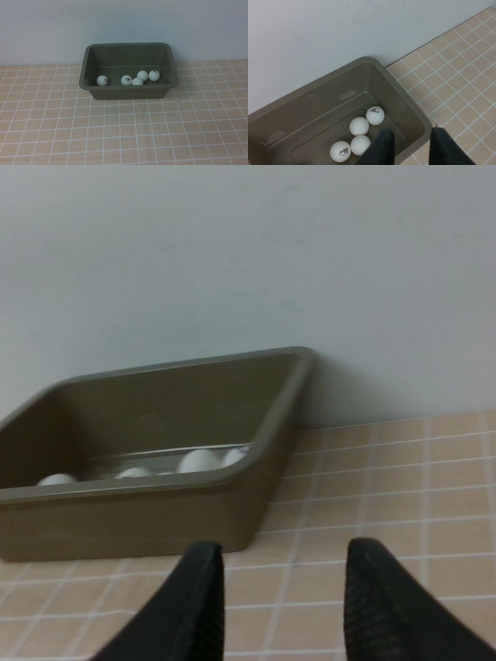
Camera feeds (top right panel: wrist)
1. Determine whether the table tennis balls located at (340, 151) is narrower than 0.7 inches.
No.
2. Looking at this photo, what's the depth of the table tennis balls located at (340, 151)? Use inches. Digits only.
20.8
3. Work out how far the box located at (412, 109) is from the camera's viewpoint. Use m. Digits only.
0.537
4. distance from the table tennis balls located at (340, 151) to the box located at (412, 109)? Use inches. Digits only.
6.3
